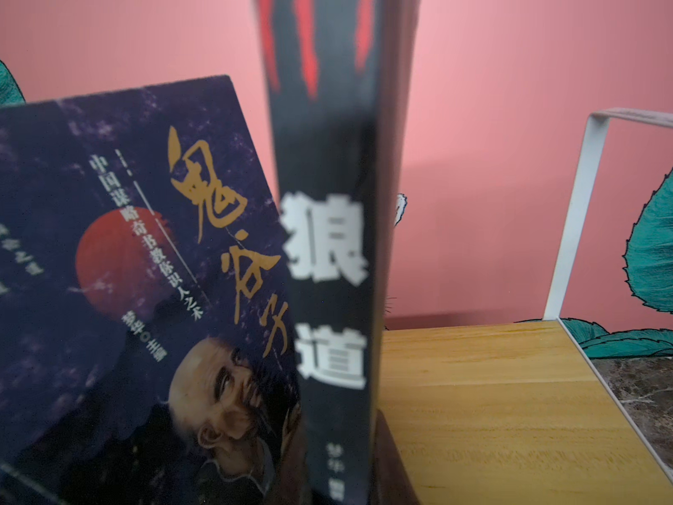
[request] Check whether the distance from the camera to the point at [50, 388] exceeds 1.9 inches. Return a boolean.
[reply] true
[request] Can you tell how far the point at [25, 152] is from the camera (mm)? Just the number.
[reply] 80
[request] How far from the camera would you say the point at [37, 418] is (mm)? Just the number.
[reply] 75
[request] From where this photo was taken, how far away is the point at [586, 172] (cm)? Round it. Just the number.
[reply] 18
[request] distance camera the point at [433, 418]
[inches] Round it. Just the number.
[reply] 8
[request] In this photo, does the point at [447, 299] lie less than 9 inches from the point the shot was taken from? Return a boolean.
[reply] false
